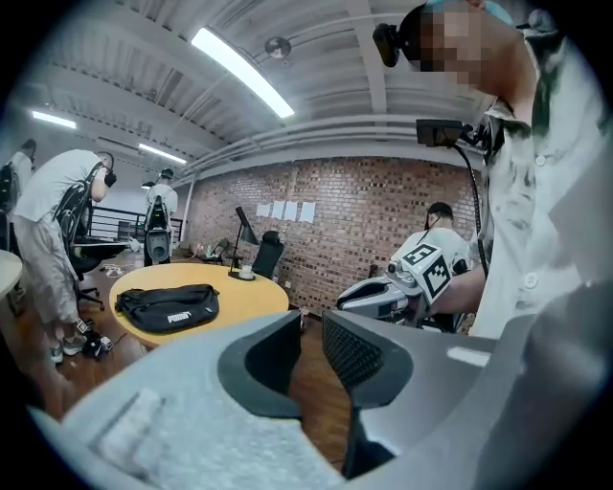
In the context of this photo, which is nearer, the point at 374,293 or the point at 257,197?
the point at 374,293

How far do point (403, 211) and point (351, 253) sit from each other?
0.819 metres

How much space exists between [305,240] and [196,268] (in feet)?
4.634

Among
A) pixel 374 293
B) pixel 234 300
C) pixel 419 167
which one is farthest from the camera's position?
pixel 419 167

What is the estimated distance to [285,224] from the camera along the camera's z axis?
2.246m

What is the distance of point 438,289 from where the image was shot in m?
0.171

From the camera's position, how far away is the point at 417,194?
4.770ft

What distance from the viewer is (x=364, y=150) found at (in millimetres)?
1754

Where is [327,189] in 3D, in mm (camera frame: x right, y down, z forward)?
(275, -739, 1974)

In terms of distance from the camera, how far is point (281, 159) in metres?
2.389

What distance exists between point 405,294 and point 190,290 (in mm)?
741

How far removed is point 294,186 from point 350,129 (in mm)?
1151

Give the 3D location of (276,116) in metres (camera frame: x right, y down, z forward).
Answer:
(-0.506, -2.012, 1.869)

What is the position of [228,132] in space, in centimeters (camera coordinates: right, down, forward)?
(-165.9, -227.4, 237.5)

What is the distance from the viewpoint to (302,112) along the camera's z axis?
1.749 metres

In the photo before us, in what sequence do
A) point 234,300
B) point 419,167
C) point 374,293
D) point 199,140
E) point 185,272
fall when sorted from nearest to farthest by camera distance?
point 374,293, point 234,300, point 185,272, point 419,167, point 199,140

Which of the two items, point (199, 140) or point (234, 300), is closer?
point (234, 300)

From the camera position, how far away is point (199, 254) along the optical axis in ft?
11.181

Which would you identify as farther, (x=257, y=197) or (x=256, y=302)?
(x=257, y=197)

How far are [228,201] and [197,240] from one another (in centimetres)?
169.7

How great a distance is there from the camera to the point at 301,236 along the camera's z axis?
211.0cm

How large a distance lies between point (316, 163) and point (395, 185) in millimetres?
1190

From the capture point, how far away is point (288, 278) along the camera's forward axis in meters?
2.158
